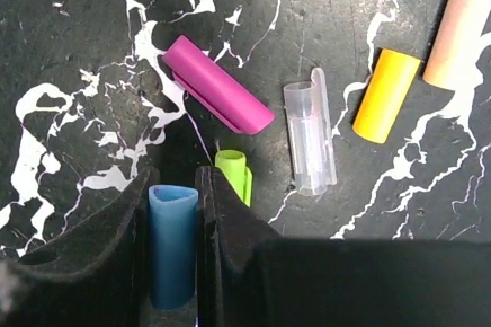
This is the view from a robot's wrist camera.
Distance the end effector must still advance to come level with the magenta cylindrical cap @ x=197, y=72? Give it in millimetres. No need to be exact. 24
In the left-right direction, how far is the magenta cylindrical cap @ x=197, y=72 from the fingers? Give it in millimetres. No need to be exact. right by 7
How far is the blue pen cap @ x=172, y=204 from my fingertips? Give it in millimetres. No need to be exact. 37
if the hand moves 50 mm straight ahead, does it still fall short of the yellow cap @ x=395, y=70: no
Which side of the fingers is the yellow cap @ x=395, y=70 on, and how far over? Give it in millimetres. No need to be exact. right by 72
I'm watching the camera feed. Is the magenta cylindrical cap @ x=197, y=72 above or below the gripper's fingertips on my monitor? above
